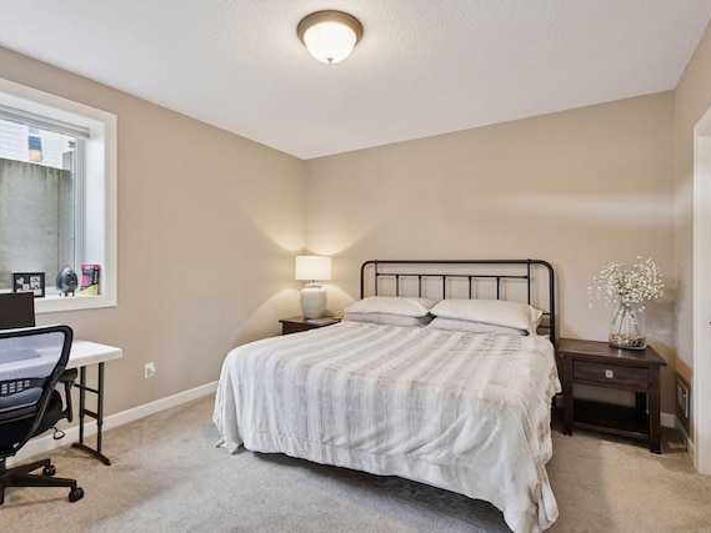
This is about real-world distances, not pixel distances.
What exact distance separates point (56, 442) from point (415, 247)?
337 cm

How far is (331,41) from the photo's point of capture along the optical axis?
2.17m

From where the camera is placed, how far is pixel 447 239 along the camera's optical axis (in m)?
3.99

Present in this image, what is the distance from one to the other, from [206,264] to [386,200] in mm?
1998

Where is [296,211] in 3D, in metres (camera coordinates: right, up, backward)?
(-0.72, 0.67, -4.77)

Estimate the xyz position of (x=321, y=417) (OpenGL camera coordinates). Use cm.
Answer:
(-19, -82, -212)

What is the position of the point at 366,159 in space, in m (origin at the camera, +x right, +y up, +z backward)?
(0.12, 1.21, -4.46)

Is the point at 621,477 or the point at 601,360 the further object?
the point at 601,360

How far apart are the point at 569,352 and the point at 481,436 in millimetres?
1519

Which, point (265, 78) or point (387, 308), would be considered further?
point (387, 308)

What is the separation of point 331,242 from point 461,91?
224 centimetres

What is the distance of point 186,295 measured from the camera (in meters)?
3.42

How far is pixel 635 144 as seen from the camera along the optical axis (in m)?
3.20

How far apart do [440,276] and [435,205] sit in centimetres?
73

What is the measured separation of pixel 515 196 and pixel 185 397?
3466 mm

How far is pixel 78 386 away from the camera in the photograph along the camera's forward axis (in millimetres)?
2444

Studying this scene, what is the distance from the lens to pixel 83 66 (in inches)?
100

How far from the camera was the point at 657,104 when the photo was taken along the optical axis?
10.3ft

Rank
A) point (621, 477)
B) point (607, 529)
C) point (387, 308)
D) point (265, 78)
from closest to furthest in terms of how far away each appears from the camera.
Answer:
point (607, 529) → point (621, 477) → point (265, 78) → point (387, 308)

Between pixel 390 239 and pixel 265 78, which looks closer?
pixel 265 78

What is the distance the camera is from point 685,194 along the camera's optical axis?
2780 mm

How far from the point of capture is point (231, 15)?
2.06 metres

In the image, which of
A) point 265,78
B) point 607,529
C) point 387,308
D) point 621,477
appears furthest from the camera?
point 387,308
